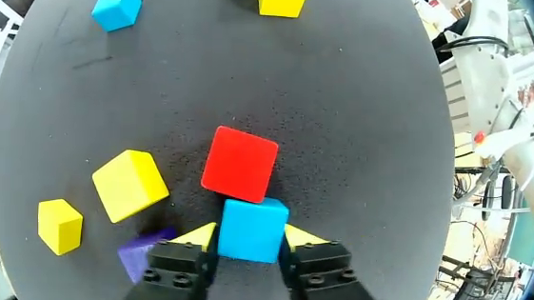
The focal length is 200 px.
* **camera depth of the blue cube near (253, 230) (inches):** 3.5
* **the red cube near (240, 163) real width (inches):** 1.2
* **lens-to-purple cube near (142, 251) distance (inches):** 3.3
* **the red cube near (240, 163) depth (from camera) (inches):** 3.6
